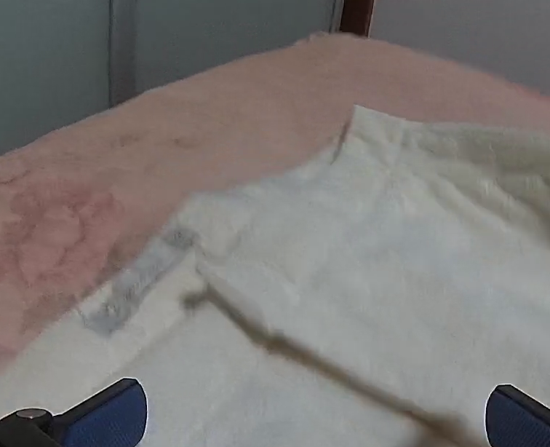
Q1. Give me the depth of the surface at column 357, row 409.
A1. Maybe 16.4 cm.

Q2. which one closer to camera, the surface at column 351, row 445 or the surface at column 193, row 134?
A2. Looks like the surface at column 351, row 445.

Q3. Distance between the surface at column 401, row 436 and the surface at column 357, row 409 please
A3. It comes to 1.7 cm.

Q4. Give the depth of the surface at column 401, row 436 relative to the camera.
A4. Around 15.7 cm.

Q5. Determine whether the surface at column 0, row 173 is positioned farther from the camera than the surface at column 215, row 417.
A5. Yes.

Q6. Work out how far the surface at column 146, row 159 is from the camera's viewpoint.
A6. I'd say 29.4 cm.

